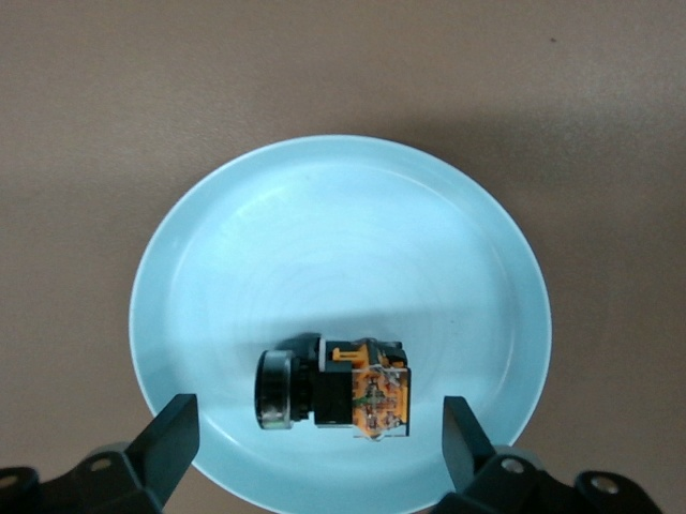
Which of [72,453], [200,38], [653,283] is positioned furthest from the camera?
[72,453]

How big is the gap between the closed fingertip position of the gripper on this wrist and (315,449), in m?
0.06

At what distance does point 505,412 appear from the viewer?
19.6cm

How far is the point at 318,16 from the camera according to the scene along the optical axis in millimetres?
168

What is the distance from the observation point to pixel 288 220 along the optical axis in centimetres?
18.4

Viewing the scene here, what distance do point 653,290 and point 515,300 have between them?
7.0 cm

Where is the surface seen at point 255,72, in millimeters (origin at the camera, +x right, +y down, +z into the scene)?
(-38, -80, 174)

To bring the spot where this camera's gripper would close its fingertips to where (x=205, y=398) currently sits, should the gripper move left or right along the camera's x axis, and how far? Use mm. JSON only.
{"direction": "left", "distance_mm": 60}

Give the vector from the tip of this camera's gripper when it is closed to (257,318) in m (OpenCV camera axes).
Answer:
(-0.032, -0.035, 0.034)

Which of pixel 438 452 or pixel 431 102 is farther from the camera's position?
pixel 438 452

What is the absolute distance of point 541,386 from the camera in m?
0.18

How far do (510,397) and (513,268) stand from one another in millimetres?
63

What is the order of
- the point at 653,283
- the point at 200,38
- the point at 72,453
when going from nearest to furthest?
the point at 200,38
the point at 653,283
the point at 72,453

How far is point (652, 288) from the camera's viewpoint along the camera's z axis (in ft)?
0.64

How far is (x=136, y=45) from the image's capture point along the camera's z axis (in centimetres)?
17.2

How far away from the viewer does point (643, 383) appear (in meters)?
0.21

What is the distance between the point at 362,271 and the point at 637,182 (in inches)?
5.01

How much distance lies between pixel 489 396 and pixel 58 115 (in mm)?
235

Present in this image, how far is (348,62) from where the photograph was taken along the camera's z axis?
172 millimetres

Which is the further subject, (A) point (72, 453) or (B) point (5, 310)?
(A) point (72, 453)

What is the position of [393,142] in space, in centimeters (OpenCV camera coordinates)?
(1.9, -4.6, 16.3)

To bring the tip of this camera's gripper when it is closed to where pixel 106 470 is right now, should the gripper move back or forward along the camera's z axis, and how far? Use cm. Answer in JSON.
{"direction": "back", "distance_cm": 6.1}

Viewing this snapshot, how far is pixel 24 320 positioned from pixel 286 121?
16.5 cm

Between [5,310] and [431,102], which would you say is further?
[5,310]

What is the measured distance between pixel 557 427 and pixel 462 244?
0.377ft

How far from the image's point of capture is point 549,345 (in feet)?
0.59

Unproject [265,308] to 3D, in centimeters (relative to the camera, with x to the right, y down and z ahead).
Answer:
(-3.8, 2.2, 19.7)
